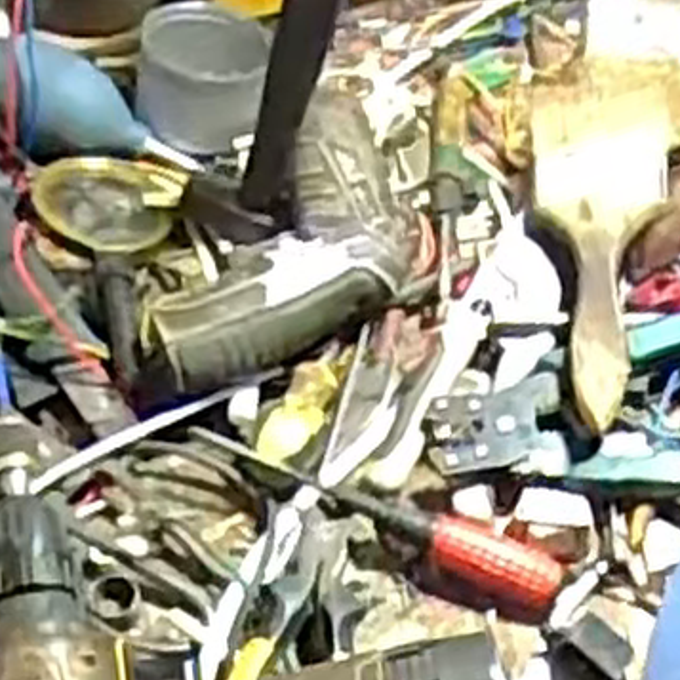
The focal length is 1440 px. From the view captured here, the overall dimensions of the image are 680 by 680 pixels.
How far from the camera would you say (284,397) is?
663 millimetres

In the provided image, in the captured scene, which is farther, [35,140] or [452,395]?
[35,140]

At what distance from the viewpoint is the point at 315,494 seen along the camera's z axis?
62.3 cm

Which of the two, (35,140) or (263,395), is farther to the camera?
(35,140)

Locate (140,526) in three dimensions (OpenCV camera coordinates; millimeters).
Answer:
(-87, 82, 627)

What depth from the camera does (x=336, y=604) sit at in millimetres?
572

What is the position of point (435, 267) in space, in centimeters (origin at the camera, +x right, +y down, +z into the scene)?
(4.6, -3.4, 70.9)

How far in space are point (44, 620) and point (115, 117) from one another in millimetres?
320

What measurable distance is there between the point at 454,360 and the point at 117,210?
213 mm

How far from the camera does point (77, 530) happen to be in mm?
628

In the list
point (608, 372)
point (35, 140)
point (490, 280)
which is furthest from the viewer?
point (35, 140)

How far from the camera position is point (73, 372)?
677 millimetres

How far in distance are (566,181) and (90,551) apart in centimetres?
27.9

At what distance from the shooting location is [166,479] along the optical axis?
25.50 inches

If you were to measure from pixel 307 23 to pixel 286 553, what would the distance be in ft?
0.731

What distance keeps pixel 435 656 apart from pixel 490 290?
0.241 metres

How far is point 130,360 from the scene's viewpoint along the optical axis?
2.264ft

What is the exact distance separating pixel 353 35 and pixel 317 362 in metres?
0.258

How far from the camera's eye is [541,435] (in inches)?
24.69

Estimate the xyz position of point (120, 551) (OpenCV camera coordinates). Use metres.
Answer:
(-0.095, 0.092, 0.620)

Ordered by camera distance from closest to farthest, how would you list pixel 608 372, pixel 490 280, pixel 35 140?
1. pixel 608 372
2. pixel 490 280
3. pixel 35 140

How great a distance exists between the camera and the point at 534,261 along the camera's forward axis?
0.691 m
